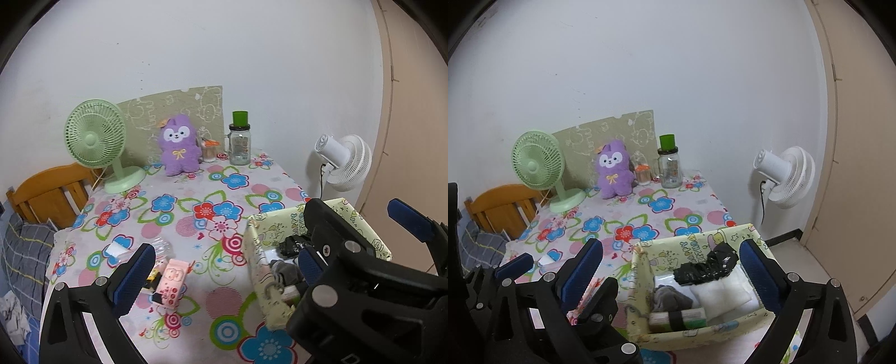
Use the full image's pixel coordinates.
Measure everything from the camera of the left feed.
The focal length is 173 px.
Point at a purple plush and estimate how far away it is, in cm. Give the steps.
Position in the image: (180, 146)
Edge pixels: (160, 148), (198, 141)
Size in the image = √((198 - 160)² + (148 - 141)²) = 39 px
Actual size ≈ 13.3 cm
Distance = focal length · actual size / size in the image = 173 · 13.3 / 39 = 59.0 cm
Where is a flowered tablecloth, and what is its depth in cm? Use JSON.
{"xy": [196, 195], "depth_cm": 47.0}
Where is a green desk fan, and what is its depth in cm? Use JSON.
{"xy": [94, 140], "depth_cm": 35.7}
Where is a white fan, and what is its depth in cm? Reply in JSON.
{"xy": [344, 163], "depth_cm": 63.9}
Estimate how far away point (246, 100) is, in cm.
61.6
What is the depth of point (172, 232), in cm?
36.4
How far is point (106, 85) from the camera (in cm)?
43.8
